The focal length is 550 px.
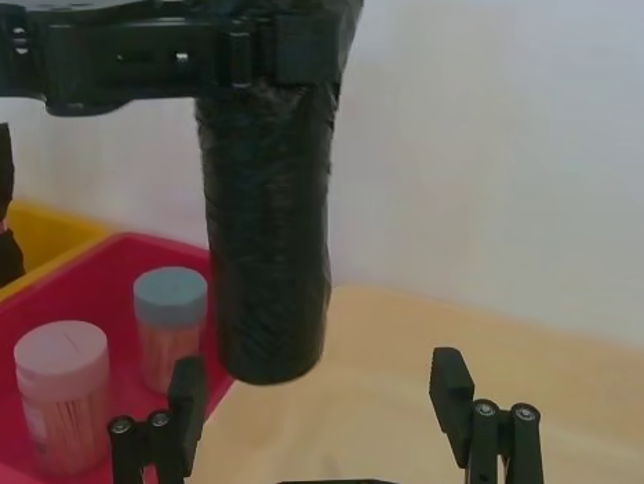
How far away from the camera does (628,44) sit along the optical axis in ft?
1.051

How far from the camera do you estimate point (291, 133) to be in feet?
0.521

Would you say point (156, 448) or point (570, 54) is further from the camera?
point (570, 54)

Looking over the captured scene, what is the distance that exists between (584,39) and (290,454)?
0.314 meters

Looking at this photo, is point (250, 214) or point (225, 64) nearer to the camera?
point (225, 64)

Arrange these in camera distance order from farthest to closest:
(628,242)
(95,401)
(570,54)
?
(628,242), (570,54), (95,401)

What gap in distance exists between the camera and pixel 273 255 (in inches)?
6.81

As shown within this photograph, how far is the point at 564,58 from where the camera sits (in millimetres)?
332

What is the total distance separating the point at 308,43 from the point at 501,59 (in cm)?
23.3

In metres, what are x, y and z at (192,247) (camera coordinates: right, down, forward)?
(-0.110, 0.005, 0.456)

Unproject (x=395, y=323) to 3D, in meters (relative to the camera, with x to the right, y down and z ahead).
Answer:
(0.055, 0.061, 0.414)

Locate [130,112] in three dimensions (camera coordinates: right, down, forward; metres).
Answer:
(-0.157, -0.106, 0.438)

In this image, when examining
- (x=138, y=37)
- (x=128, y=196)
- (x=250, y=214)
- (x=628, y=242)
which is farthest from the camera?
(x=128, y=196)

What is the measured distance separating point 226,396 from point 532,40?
10.78 inches

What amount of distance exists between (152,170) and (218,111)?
12.55 inches

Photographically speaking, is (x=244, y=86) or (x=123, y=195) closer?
(x=244, y=86)

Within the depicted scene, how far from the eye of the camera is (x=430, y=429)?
15.50 inches

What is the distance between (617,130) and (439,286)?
0.155m

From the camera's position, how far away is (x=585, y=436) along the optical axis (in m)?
0.395

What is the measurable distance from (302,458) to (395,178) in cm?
20.2

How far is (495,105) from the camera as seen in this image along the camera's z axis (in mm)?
353

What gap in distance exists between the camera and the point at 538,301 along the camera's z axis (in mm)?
393

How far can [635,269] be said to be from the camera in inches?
14.40
